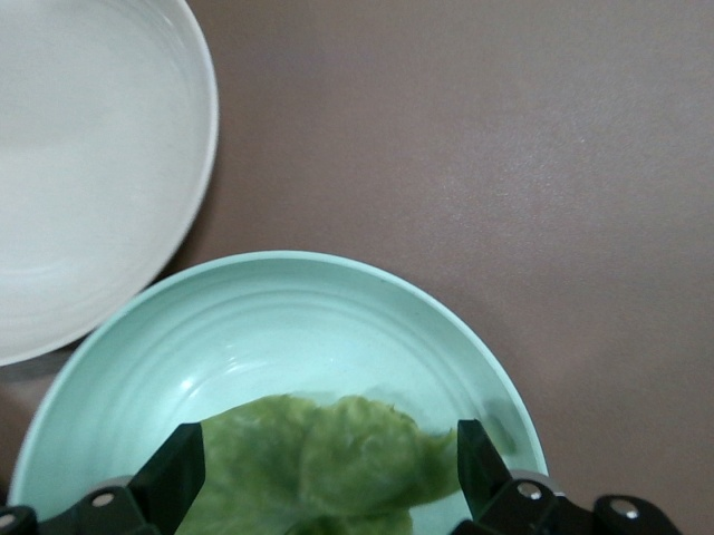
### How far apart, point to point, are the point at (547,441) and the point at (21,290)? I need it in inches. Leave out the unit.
9.1

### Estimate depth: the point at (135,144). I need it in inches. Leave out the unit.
7.5

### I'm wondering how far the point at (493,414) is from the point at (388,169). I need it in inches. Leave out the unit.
4.3

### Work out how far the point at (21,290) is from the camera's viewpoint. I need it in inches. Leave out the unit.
7.2

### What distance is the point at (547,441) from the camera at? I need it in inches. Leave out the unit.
7.0

